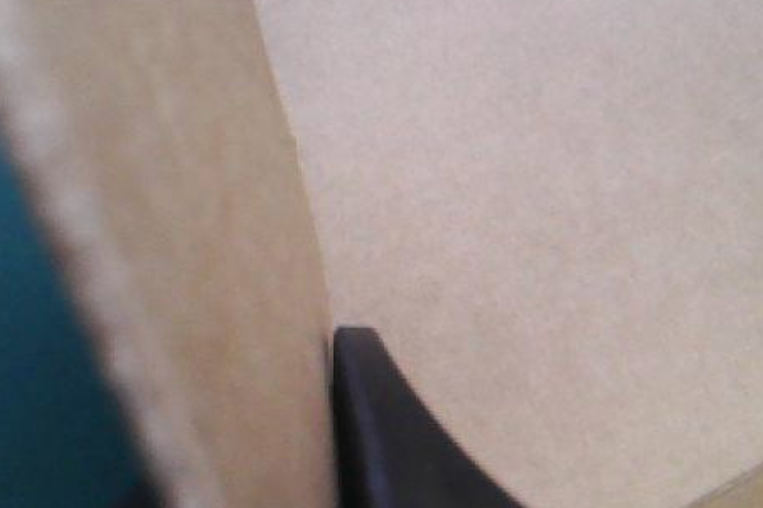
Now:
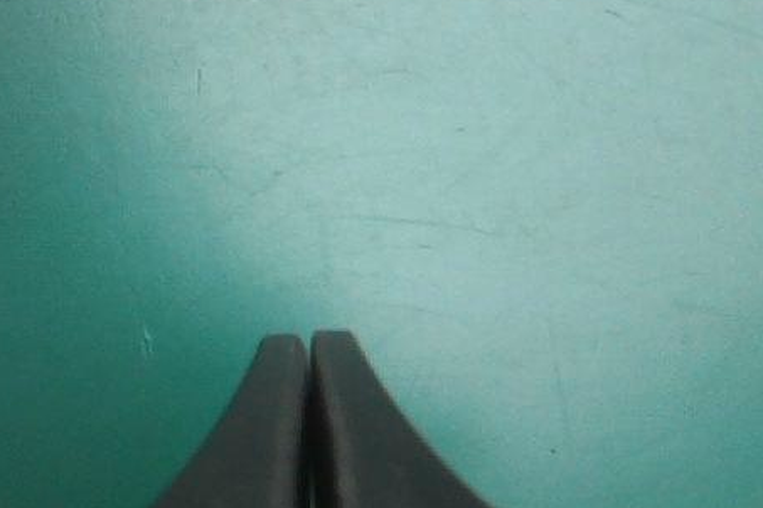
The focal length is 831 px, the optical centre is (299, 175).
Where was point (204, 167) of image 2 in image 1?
out of view
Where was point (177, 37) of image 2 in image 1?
out of view
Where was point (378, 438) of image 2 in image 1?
on the gripper
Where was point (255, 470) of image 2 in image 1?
on the gripper
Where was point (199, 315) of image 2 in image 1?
out of view
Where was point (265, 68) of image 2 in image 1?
out of view
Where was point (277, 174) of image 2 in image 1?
out of view
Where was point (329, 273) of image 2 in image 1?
out of view
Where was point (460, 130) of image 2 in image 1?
out of view
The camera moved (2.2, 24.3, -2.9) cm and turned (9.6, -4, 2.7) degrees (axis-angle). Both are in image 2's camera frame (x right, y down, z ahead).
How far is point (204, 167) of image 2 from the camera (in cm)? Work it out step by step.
Match in image 1: out of view, so can't triangulate
Depth by eye ~ 20.5 cm
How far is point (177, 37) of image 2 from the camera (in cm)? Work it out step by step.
Match in image 1: out of view, so can't triangulate
Depth by eye ~ 20.9 cm
